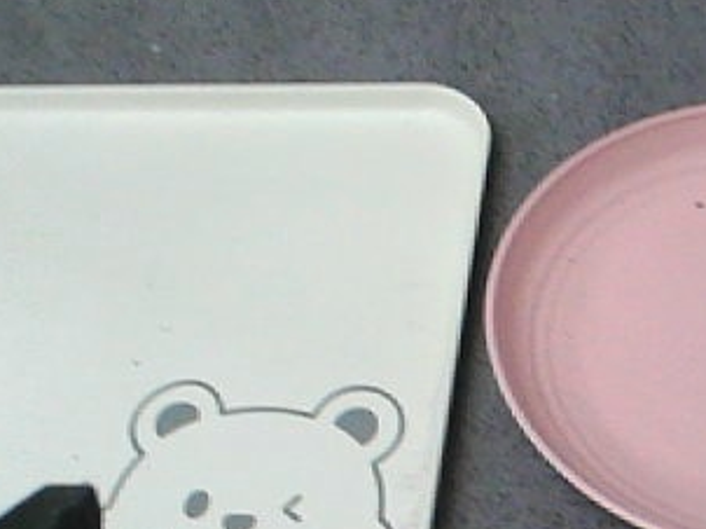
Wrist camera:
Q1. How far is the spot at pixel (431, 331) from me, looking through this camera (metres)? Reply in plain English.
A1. Measured from the camera, the spot at pixel (431, 331) is 0.446 metres away.

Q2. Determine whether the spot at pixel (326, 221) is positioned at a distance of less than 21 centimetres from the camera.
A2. no

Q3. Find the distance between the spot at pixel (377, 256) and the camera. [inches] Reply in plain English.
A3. Relative to the camera, the spot at pixel (377, 256) sits at a depth of 18.8 inches.

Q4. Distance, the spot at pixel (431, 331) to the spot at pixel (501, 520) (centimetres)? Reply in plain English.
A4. From the spot at pixel (431, 331) to the spot at pixel (501, 520) it is 8.3 centimetres.

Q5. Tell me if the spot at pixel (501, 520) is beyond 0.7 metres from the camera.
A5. no

